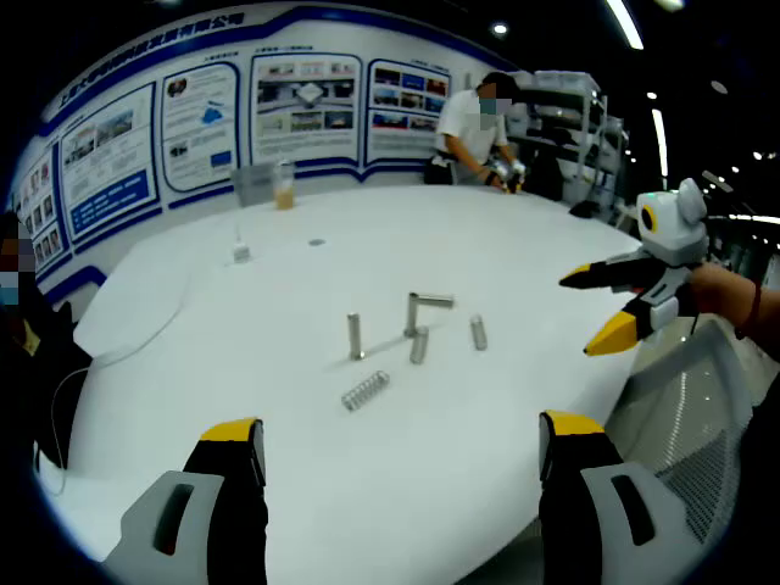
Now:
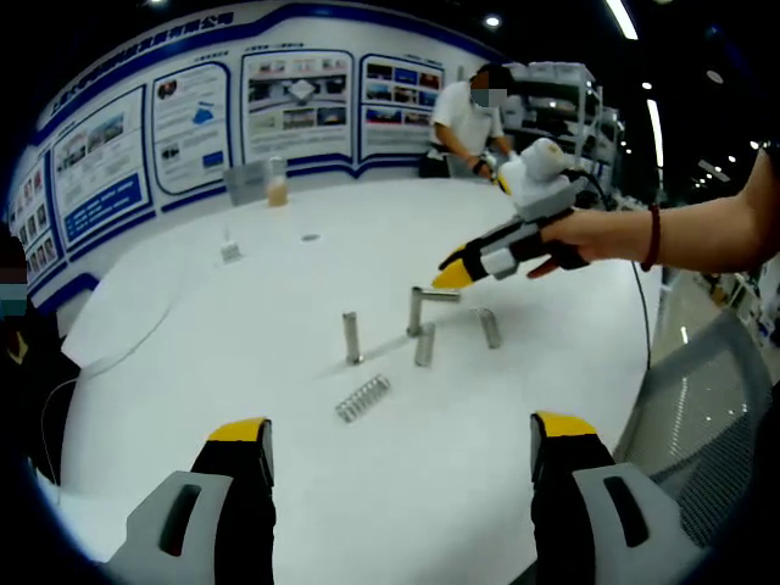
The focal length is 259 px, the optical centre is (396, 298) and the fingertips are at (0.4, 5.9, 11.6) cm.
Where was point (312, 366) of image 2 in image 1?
[319, 361]
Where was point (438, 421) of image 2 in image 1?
[430, 412]
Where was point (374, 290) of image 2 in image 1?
[375, 294]
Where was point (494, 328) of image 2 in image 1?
[481, 332]
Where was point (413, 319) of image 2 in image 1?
[410, 322]
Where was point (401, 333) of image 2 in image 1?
[399, 333]
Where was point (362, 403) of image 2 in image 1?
[364, 395]
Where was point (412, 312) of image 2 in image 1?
[409, 315]
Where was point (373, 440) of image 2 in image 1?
[372, 427]
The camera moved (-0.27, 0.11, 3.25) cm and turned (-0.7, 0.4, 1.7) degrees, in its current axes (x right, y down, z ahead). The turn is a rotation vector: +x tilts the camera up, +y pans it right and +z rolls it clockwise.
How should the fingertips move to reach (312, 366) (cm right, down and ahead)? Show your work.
Match in image 1: (319, 361)
Lens distortion: small
With the camera's turn undone = (319, 361) rotated by (0.7, -0.4, -1.7) degrees = (319, 360)
Parallax in x = 319 - 312 = 7 px, too small to triangulate
Depth by eye ≈ 24.3 cm
Right of the camera ≈ -8.3 cm
Down from the camera ≈ 6.7 cm
From the fingertips = (right, down, depth) - fingertips = (-8.3, 6.7, 24.3) - (0.4, 5.9, 11.6) = (-8.7, 0.8, 12.7) cm
Between the fingers? no
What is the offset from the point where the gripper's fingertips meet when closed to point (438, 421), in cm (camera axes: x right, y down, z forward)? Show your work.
Match in image 1: (430, 412)
Lens distortion: too large to triangulate
Depth by eye ≈ 19.8 cm
Right of the camera ≈ 3.5 cm
Down from the camera ≈ 10.3 cm
From the fingertips = (right, down, depth) - fingertips = (3.5, 10.3, 19.8) - (0.4, 5.9, 11.6) = (3.1, 4.4, 8.2) cm
Between the fingers? no
